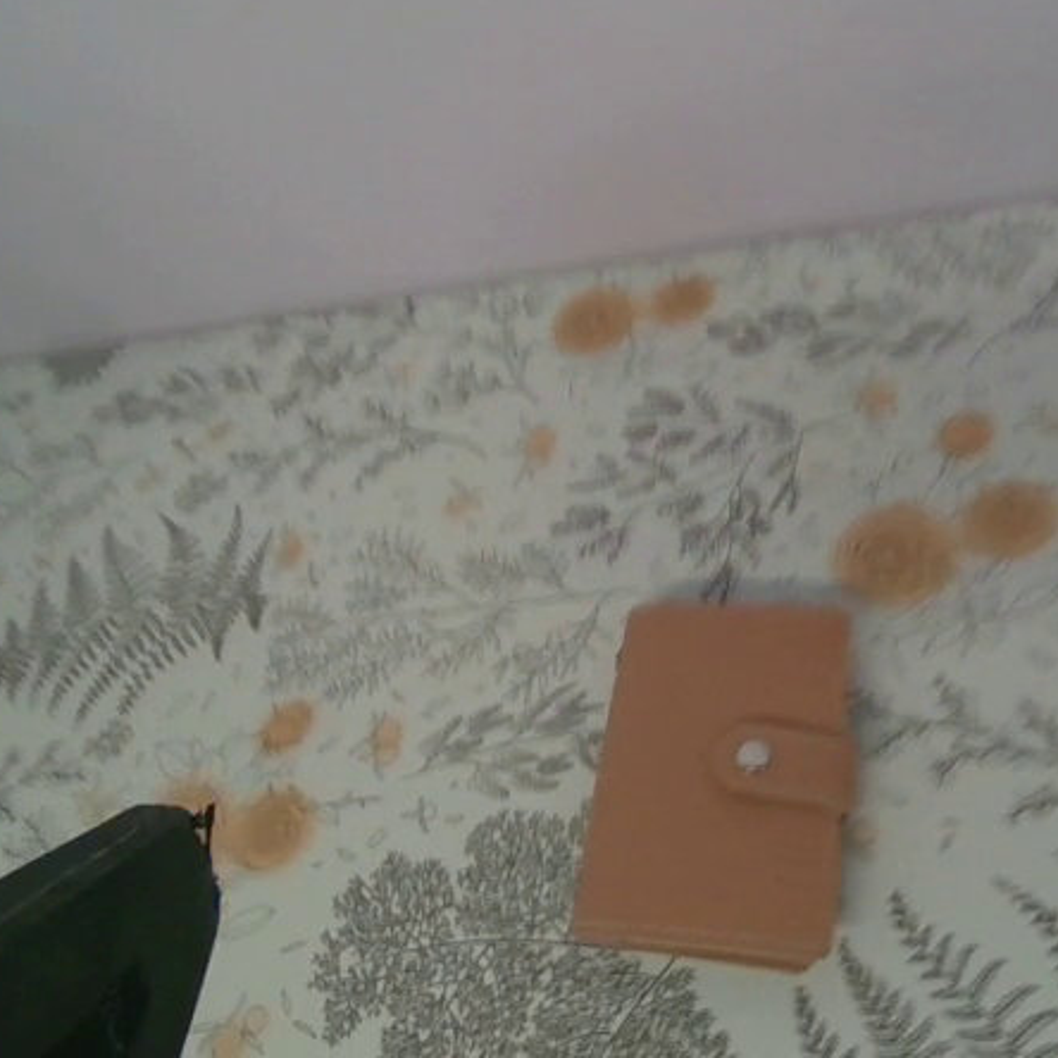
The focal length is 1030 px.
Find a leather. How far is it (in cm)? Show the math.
Pixel: (716, 832)
Edges: (699, 956), (750, 605)
Size in pixels = sqrt((750 - 699)^2 + (956 - 605)^2) = 355 px
True size ≈ 10.6 cm
Distance = focal length * true size / size in pixels = 1030 * 10.6 / 355 = 30.8 cm
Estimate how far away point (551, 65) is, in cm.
38.9
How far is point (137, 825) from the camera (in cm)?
8.7
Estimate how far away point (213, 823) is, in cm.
37.1
